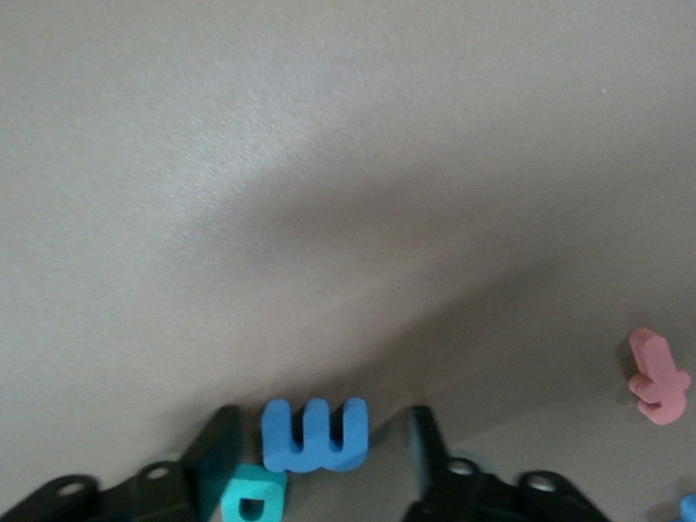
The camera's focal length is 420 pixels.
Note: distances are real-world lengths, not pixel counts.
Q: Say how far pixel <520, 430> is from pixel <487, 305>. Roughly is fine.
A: About 2 in
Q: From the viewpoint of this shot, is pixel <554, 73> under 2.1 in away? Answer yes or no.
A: No
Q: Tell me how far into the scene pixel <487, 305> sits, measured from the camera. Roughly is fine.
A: About 6 in
